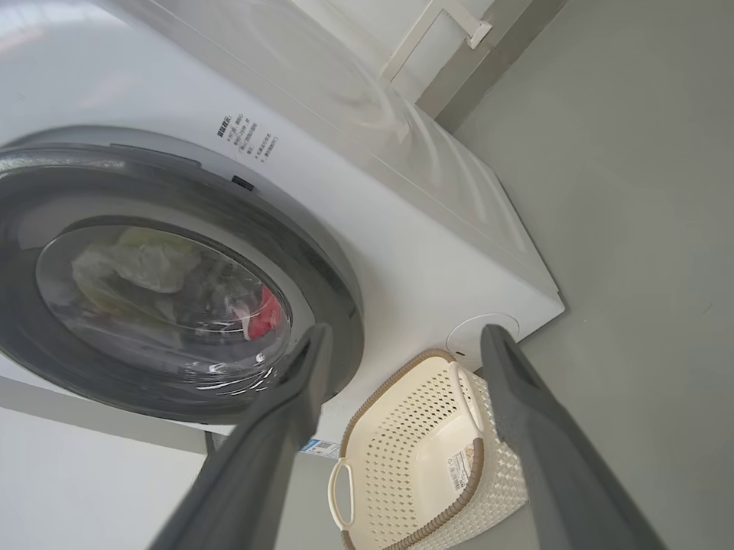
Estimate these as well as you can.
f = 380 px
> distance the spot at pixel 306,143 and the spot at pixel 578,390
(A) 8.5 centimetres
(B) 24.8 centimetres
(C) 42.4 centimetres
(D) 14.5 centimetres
C
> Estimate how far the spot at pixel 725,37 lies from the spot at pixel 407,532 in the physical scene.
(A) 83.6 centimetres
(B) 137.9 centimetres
A
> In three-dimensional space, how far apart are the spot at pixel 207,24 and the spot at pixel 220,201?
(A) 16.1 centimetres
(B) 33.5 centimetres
A
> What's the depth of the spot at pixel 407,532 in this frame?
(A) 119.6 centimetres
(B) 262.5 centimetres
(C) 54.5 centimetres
C
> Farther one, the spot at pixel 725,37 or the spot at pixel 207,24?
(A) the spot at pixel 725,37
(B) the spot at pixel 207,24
A
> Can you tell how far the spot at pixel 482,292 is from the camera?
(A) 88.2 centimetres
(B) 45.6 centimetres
B
